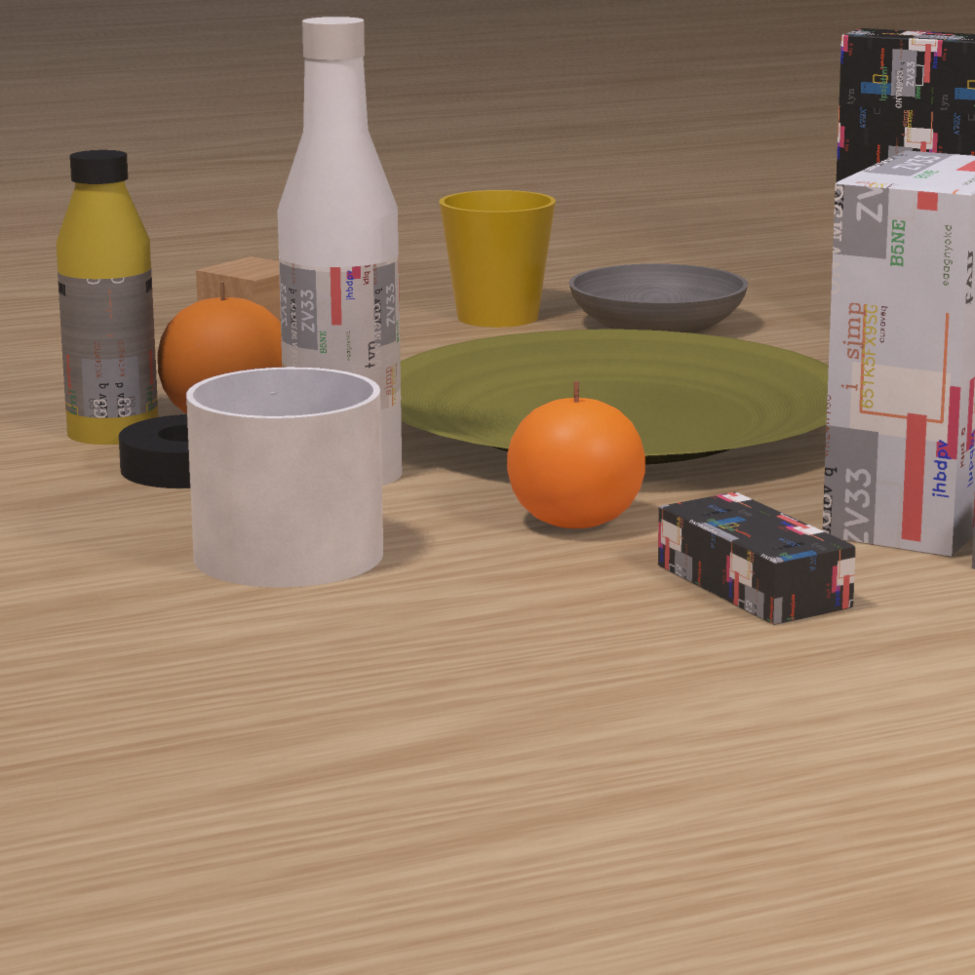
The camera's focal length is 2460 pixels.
Question: please estimate depth for the mug located at (286,476)
(in metres) No need to be exact.
Answer: I'd estimate 1.1 metres.

Question: How far does the camera sit from the box located at (903,356) in metres? No need to be exact.
Answer: About 1.1 metres from the camera.

Question: From this vantage point, how far off is the cup located at (497,253) in metres? No need to be exact.
Answer: About 1.5 metres from the camera.

Question: What's the camera depth reading for the spot at pixel (334,320) in metres? No need to be exact.
Answer: Close to 1.2 metres.

